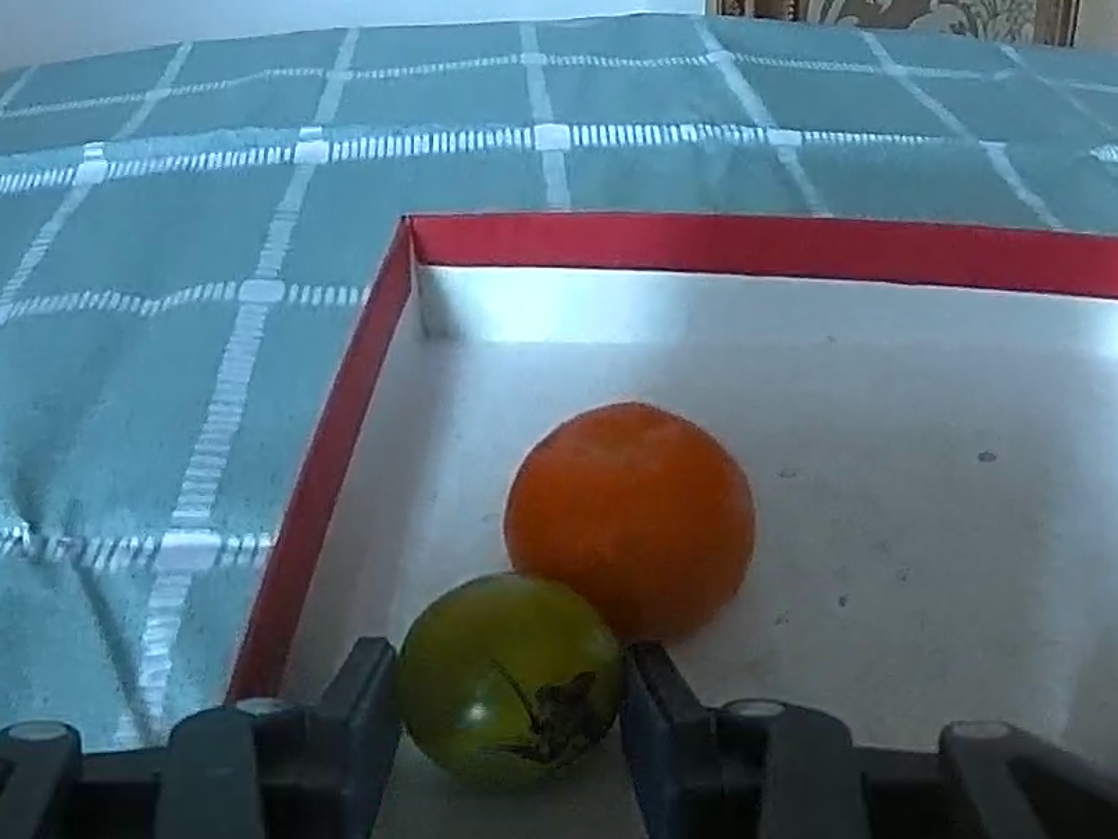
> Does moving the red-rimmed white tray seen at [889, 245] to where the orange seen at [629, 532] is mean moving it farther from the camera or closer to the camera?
closer
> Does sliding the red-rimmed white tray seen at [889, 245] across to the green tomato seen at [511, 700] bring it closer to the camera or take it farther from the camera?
closer
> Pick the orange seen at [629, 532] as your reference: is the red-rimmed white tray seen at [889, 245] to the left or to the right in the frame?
right
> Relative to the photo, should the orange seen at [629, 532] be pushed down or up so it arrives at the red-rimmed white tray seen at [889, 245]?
up
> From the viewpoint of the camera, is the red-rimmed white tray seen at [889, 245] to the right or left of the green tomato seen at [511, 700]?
right
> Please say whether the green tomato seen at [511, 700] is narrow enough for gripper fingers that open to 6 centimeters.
yep
